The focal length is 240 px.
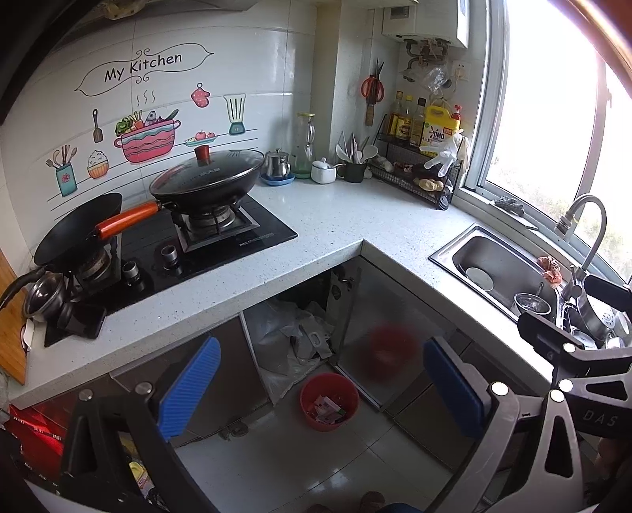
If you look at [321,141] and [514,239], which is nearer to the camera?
[514,239]

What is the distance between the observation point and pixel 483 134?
26.84 inches

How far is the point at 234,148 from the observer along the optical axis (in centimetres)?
78.4

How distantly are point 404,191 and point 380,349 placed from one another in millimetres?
613

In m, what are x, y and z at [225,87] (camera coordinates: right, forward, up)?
(-0.320, 0.616, 0.603)

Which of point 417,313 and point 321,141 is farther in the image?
point 321,141

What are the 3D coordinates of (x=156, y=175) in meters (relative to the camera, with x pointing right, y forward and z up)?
(-0.556, 0.645, 0.301)

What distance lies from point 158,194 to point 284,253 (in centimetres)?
31.9

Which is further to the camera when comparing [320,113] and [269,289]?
[320,113]

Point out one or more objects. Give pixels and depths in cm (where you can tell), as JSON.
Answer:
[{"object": "L-shaped speckled counter", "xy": [347, 221], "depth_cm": 67.0}, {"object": "red trash bin", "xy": [330, 400], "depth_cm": 85.4}, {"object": "lidded wok", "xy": [207, 177], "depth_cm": 45.1}, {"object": "frying pan", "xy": [77, 229]}]

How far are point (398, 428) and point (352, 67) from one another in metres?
1.515

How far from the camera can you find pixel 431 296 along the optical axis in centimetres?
48.6

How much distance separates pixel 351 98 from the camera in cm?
78.0

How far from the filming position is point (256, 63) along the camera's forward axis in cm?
61.5

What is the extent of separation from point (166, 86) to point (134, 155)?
24.9cm

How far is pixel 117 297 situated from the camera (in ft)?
1.236

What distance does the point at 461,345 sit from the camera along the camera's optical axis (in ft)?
1.532

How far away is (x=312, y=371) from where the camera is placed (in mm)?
1034
